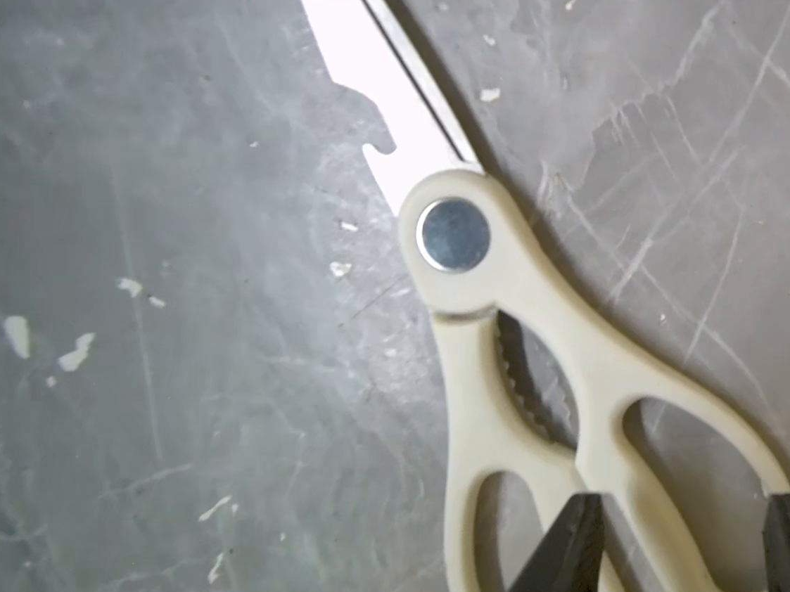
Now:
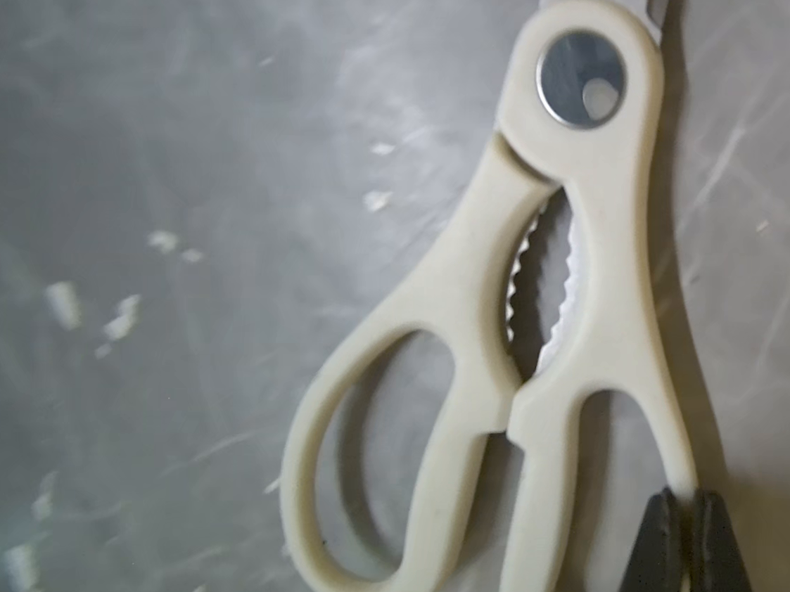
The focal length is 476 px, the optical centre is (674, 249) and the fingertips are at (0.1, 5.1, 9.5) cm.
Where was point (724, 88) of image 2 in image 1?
[640, 208]
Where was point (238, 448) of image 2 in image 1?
[178, 478]
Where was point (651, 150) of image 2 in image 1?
[548, 260]
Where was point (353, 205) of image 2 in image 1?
[317, 272]
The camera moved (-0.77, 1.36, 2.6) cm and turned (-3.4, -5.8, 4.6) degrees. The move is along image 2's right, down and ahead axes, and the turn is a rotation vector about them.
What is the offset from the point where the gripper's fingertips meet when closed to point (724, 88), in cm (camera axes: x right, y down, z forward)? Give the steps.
Same point in image 1: (640, 208)
Lens distortion: small
Corrected for the turn = (640, 208) rotated by (3.4, 5.8, -4.6) degrees = (684, 180)
Shift in y = 180 - 88 = 92 px
Pixels from centre = 180 - 249 = -69 px
Depth = (focal length * move down - pixels from centre * move ahead) / shift = (476 * 1.36 - (-69) * 2.6) / 92 = (647.36 - (-179.4)) / 92 = 826.76 / 92 = 9.0 cm
Right of the camera ~ 1.0 cm
Down from the camera ~ -2.8 cm
Offset = (right, down, depth) - fingertips = (1.0, -2.8, 9.0) - (0.1, 5.1, 9.5) = (0.9, -7.9, -0.5) cm
Between the fingers? no
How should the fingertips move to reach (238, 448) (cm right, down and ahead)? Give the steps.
Same point in image 1: (178, 478)
Lens distortion: small
Corrected for the turn = (178, 478) rotated by (3.4, 5.8, -4.6) degrees = (296, 458)
Shift in x = 296 - 238 = 58 px
Pixels from centre = 296 - 674 = -378 px
Depth = (focal length * move right - pixels from centre * move ahead) / shift = (476 * (-0.77) - (-378) * 2.6) / 58 = (-366.52 - (-982.8)) / 58 = 616.28 / 58 = 10.6 cm
Right of the camera ~ -9.8 cm
Down from the camera ~ 4.1 cm
Offset = (right, down, depth) - fingertips = (-9.8, 4.1, 10.6) - (0.1, 5.1, 9.5) = (-9.9, -1.0, 1.1) cm
Between the fingers? no
